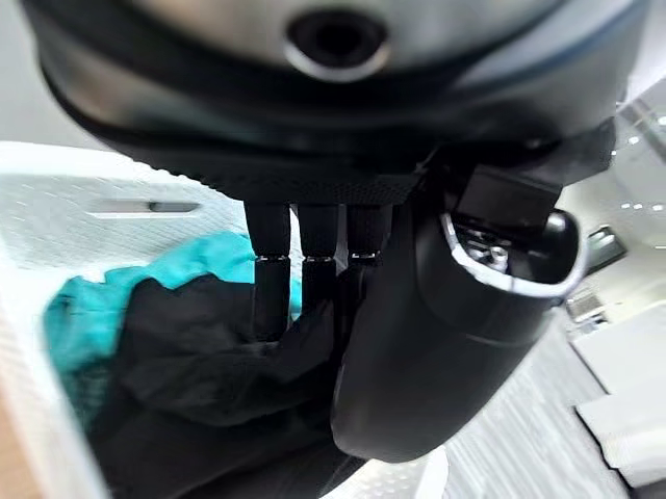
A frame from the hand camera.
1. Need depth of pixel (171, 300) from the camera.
Pixel (171, 300) lies at roughly 25.3 centimeters from the camera.
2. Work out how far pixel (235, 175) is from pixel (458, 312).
As the crow flies, pixel (235, 175) to pixel (458, 312) is 6.0 centimeters.
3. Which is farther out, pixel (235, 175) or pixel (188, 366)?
Between pixel (188, 366) and pixel (235, 175), the one that lies farther from the camera is pixel (188, 366).
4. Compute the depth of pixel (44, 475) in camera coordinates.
The z-distance from the camera to pixel (44, 475) is 16.9 centimeters.
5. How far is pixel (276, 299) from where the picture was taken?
The estimated depth of pixel (276, 299) from the camera is 12.6 centimeters.
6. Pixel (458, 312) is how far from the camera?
Along the camera's viewing axis, pixel (458, 312) is 6.6 centimeters out.
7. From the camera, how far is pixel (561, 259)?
The distance between the lens and pixel (561, 259) is 6.7 centimeters.
